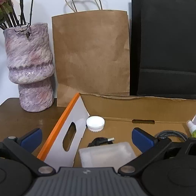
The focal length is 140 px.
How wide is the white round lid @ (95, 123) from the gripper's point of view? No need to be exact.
41 mm
